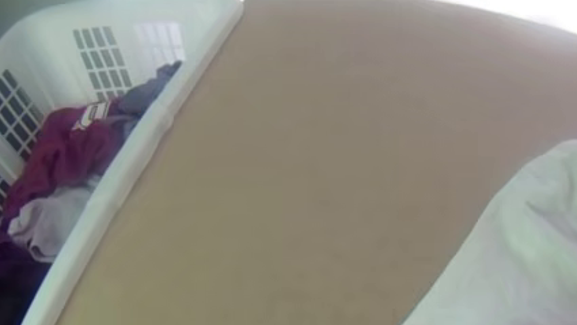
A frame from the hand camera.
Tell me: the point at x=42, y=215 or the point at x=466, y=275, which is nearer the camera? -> The point at x=466, y=275.
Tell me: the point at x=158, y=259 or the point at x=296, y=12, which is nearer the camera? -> The point at x=158, y=259.
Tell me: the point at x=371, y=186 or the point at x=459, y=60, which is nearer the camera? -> The point at x=371, y=186.
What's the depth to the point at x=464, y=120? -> 39.4 cm.
